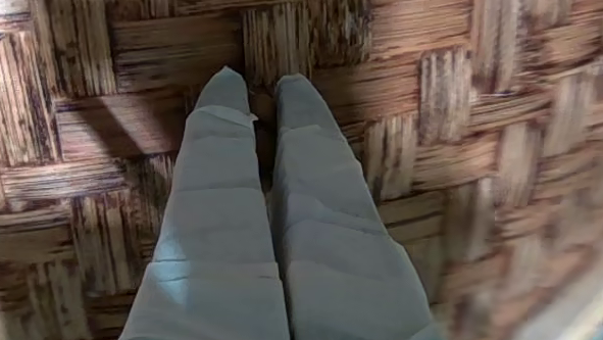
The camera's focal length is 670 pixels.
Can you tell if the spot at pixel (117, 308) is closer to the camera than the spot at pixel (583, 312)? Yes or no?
yes
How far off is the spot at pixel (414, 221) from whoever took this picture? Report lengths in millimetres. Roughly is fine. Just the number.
183
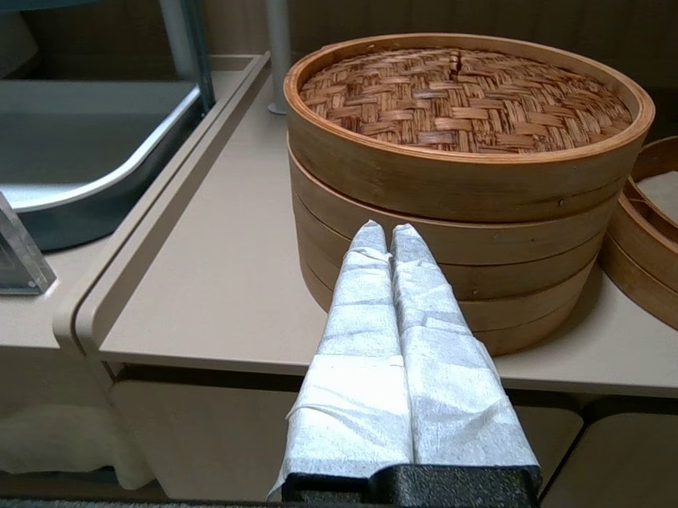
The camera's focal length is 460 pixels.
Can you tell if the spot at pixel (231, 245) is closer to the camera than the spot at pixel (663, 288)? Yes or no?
no
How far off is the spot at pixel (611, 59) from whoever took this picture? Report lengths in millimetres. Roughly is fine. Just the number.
772
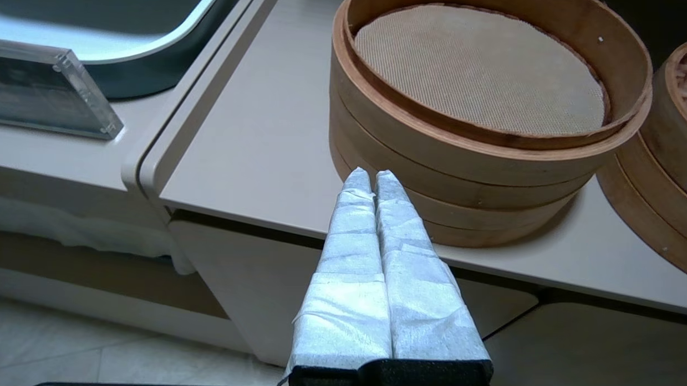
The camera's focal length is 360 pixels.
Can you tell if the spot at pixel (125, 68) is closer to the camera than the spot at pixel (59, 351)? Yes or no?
yes
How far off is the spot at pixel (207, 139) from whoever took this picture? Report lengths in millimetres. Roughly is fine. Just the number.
376
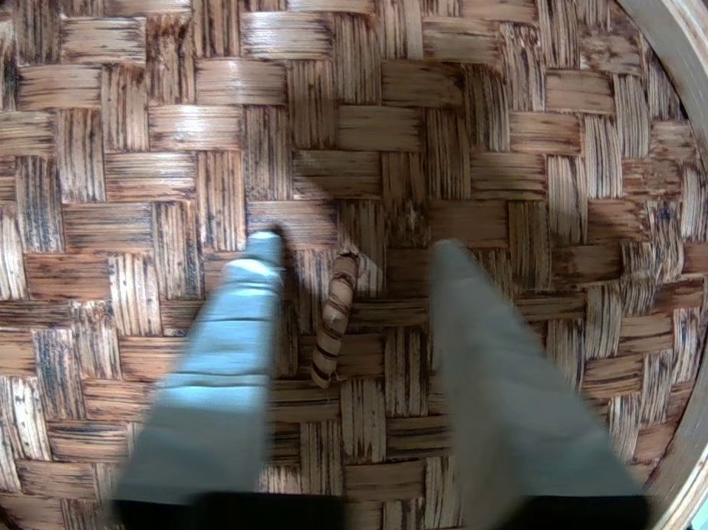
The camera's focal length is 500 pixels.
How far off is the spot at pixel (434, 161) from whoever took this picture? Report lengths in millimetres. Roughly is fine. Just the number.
145
